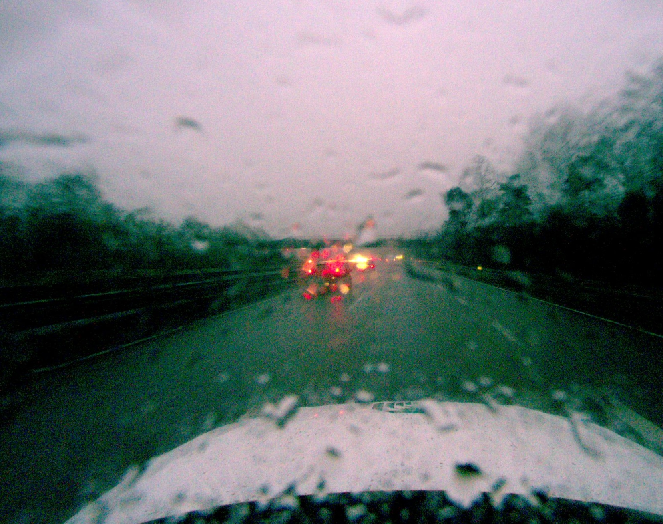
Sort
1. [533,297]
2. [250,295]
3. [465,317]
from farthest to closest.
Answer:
[250,295], [533,297], [465,317]

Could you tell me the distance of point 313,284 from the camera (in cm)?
1580

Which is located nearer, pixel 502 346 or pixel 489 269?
pixel 502 346

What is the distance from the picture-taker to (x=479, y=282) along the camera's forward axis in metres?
28.5

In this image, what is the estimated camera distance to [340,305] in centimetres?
1547

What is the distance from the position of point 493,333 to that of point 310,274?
9278mm

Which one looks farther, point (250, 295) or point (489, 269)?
point (489, 269)

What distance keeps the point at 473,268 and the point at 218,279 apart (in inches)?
800

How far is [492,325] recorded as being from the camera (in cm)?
832

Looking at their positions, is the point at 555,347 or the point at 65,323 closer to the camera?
the point at 555,347

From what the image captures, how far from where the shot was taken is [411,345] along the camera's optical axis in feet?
22.3

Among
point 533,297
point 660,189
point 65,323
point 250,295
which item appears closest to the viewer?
point 65,323

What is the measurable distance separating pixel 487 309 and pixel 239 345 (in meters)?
6.93

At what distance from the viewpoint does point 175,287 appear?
1236cm

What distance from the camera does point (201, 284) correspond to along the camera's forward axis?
1358 cm

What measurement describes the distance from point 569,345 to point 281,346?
16.3 ft

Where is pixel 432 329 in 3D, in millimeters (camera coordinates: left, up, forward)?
(-2194, -1442, 8161)

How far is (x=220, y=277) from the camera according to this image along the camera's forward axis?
1490 centimetres

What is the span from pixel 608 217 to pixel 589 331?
33362 mm

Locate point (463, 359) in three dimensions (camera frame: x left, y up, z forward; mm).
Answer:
(-1990, -1458, 5665)

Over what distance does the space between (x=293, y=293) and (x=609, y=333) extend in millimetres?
11080

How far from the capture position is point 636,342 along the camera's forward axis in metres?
6.44

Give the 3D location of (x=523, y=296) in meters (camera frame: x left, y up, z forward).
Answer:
(-8.31, -1.48, 15.76)
